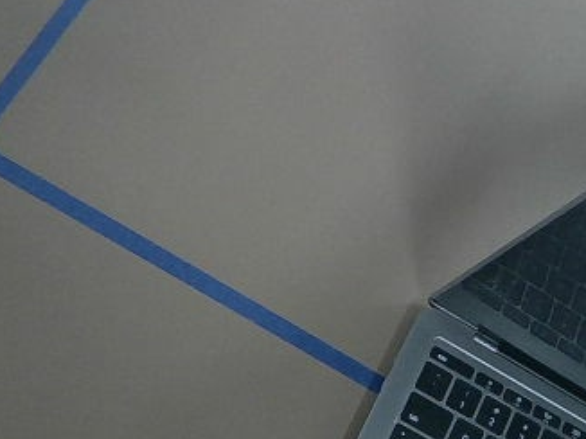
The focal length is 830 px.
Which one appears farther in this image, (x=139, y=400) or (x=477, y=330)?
(x=477, y=330)

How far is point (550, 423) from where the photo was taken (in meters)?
0.453

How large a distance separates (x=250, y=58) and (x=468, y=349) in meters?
0.206

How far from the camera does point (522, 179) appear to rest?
0.496 m

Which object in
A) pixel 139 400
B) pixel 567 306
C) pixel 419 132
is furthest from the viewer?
pixel 419 132

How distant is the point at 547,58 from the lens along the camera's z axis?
52.0 centimetres

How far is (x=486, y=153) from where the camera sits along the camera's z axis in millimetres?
496

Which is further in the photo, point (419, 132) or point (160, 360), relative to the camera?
point (419, 132)

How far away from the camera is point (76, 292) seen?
43.4 centimetres

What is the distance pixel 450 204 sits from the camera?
483 mm

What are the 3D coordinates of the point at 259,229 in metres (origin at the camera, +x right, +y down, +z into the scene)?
(-0.018, 0.005, 0.459)

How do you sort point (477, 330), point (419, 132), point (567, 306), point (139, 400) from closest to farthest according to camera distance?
point (567, 306), point (139, 400), point (477, 330), point (419, 132)

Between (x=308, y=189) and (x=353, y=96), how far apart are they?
6.5 centimetres

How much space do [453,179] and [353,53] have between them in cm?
9.6

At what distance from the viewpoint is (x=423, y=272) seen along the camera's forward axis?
47.0cm

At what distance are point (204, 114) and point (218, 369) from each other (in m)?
0.141

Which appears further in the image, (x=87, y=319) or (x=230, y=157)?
(x=230, y=157)

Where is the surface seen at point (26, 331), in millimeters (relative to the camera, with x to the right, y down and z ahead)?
(-132, 56, 425)

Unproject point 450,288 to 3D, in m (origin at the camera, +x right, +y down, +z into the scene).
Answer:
(0.083, 0.037, 0.435)

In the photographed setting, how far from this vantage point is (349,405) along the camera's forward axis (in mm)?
443

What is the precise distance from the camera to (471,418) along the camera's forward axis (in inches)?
17.57

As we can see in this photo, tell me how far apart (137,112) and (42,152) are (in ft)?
0.176

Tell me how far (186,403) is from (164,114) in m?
0.157
